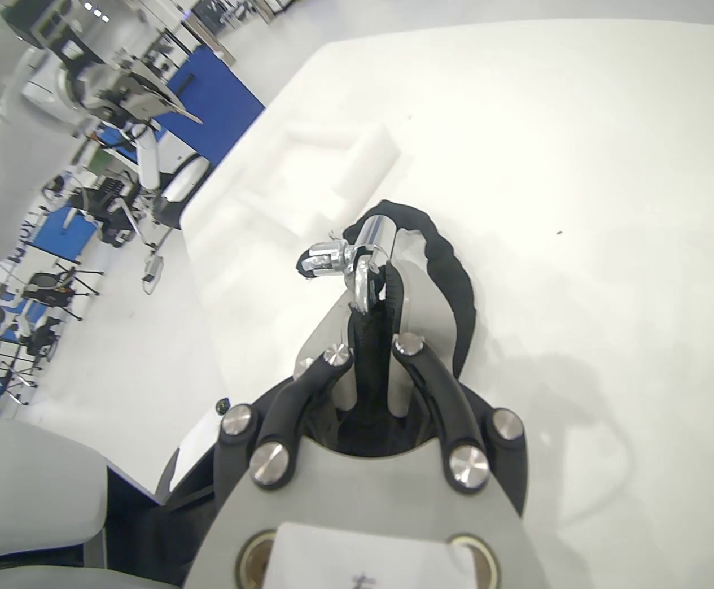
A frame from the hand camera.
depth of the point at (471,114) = 0.276 m.
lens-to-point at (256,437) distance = 0.070 m.
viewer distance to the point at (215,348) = 0.370 m.
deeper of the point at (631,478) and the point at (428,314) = The point at (631,478).
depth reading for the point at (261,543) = 0.047 m.
